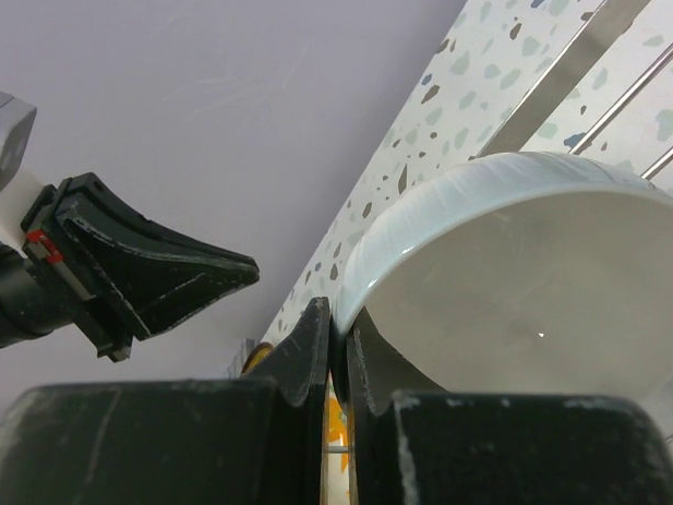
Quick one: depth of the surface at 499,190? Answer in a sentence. The camera sees the surface at 499,190 at a depth of 98 millimetres.
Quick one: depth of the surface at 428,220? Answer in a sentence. The camera sees the surface at 428,220 at a depth of 103 millimetres.
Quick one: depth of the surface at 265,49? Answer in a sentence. The camera sees the surface at 265,49 at a depth of 442 millimetres.
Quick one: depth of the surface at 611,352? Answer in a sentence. The camera sees the surface at 611,352 at a depth of 151 millimetres.
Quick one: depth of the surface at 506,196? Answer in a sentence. The camera sees the surface at 506,196 at a depth of 95 millimetres.
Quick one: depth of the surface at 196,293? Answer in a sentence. The camera sees the surface at 196,293 at a depth of 284 millimetres.
